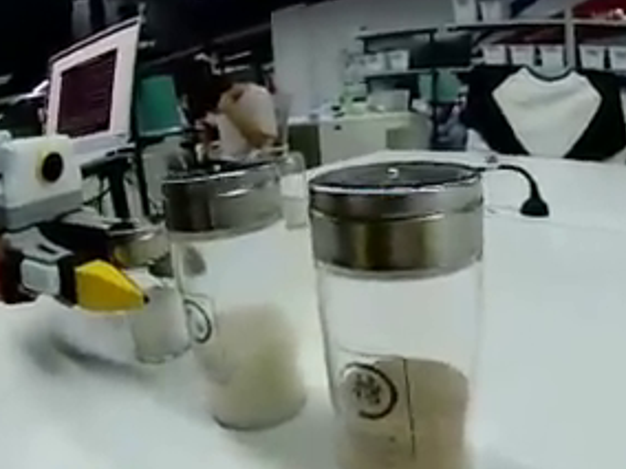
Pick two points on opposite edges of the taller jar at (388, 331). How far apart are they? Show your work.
Actual size ≈ 4.9 cm
Edge pixels: (322, 331), (479, 331)
Size in the image = 479 − 322 = 157 px
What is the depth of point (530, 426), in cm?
20.3
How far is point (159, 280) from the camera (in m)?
0.259
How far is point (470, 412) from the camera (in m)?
0.158
